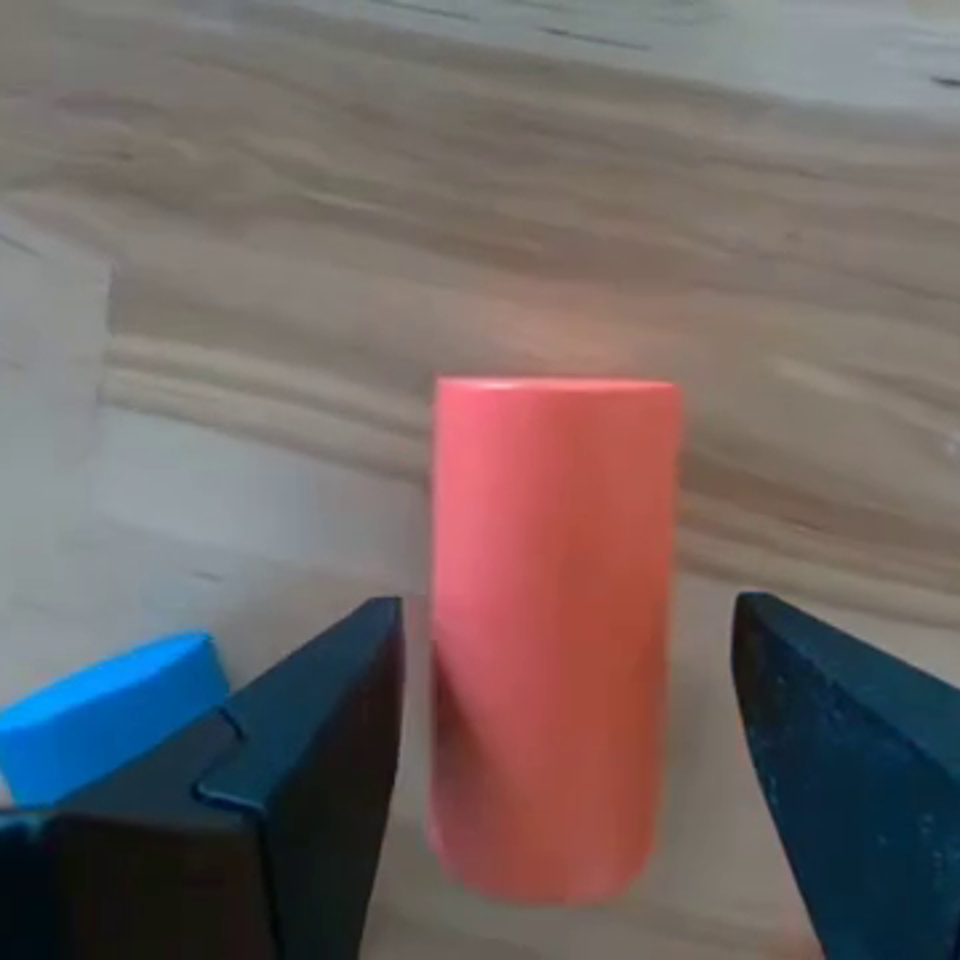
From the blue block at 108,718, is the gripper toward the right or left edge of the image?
right
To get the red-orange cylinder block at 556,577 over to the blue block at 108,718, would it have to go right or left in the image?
left
